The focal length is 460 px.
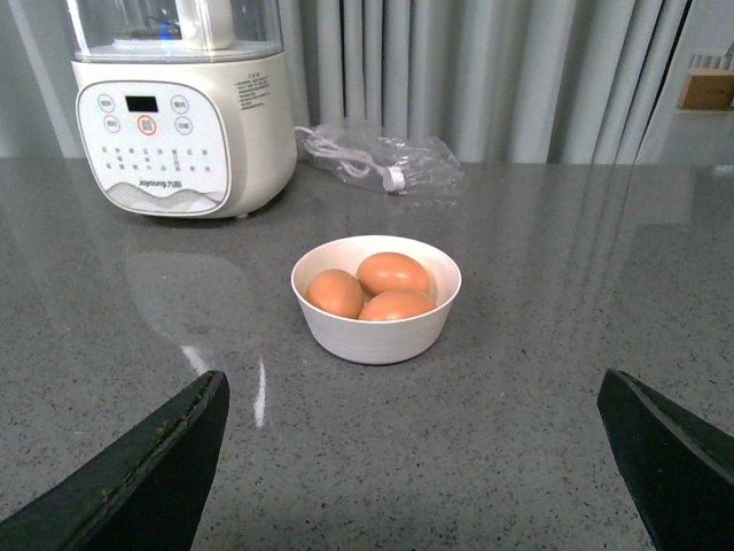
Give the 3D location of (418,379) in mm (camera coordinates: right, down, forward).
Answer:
(32, 63, 292)

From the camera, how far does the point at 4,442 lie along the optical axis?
0.821 ft

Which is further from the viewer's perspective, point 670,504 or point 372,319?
point 372,319

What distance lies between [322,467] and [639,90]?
0.680m

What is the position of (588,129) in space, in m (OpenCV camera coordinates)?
(0.328, -0.226, 0.674)

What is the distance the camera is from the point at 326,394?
0.281 m

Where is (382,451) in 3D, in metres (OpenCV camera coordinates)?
(0.008, 0.092, 0.245)

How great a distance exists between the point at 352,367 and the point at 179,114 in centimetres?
28.9

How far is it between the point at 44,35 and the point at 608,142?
841 mm

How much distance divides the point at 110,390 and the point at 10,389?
64mm

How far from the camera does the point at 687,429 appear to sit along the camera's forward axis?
0.078m

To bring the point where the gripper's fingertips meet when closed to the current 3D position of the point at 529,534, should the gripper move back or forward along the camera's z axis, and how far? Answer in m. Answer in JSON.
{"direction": "forward", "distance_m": 0.106}

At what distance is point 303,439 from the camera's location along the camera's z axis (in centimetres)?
25.2

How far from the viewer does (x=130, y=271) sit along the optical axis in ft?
1.356

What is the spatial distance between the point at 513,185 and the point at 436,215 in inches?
6.17

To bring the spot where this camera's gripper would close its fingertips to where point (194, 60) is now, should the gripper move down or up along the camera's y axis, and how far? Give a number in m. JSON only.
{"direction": "up", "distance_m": 0.220}

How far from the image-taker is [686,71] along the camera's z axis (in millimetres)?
622

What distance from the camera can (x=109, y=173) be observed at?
45.5cm

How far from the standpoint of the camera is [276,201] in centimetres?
56.1

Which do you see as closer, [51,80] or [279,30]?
[279,30]

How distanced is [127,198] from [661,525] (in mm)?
503

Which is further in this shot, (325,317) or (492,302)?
(492,302)

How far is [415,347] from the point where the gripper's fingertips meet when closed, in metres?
0.198

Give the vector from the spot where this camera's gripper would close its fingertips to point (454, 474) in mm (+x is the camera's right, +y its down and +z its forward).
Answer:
(37, 76, 132)

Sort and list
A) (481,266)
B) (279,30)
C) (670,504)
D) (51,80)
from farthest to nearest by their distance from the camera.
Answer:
(51,80), (279,30), (481,266), (670,504)

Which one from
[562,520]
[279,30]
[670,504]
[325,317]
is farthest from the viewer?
[279,30]

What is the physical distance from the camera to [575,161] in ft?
2.307
